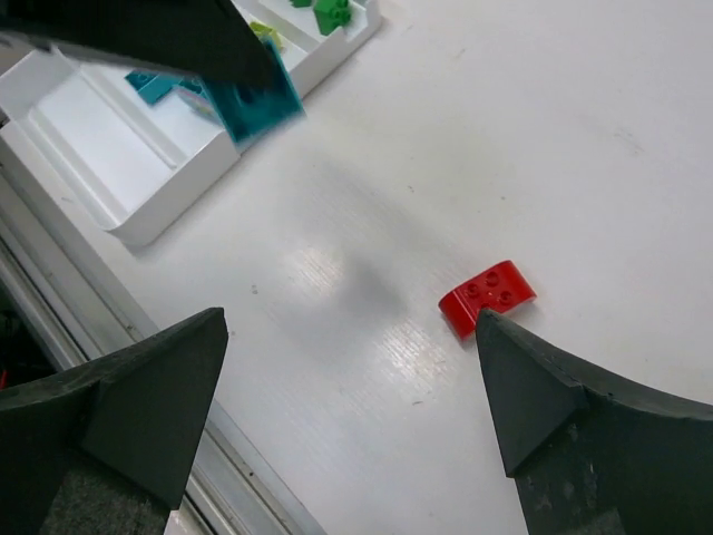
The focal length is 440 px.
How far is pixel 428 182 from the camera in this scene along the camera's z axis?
0.380 m

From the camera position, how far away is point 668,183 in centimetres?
34.2

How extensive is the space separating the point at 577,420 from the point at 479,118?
0.358 meters

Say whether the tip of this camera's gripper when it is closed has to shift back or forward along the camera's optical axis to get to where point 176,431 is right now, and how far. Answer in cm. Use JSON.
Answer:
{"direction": "back", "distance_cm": 3.7}

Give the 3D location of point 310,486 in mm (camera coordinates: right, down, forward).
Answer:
(-40, 160, 313)

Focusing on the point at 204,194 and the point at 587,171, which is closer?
the point at 587,171

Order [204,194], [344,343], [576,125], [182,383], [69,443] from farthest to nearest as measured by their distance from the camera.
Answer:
[204,194], [576,125], [344,343], [182,383], [69,443]

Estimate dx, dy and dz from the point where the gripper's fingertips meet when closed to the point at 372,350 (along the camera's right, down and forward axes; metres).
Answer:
(0.011, 0.047, 0.190)

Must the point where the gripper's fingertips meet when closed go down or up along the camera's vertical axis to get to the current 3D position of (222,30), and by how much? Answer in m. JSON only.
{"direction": "up", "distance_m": 0.097}

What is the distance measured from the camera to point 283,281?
372 mm

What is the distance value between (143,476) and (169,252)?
33.9 cm

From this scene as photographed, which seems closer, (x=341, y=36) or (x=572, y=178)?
(x=572, y=178)

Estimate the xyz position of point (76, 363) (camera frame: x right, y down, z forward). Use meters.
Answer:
(-0.253, 0.087, 0.377)

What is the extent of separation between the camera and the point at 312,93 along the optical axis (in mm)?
436

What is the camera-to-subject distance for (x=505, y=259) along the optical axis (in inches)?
13.55

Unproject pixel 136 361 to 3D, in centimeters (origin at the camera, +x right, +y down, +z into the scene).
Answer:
(-5.1, 2.1, 9.6)

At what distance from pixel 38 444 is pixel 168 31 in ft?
0.411

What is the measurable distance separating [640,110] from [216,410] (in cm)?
43.0

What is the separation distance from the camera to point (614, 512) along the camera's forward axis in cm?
7.0

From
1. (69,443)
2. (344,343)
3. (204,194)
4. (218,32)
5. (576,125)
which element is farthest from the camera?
(204,194)

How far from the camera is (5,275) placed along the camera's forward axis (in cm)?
42.4

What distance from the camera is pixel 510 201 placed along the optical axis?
36.0cm

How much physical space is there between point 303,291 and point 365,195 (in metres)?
0.100

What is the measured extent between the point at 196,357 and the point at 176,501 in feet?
0.122

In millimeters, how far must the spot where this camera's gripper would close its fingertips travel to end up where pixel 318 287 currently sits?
218

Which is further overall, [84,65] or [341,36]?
[84,65]

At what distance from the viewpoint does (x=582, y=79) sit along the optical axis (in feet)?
1.273
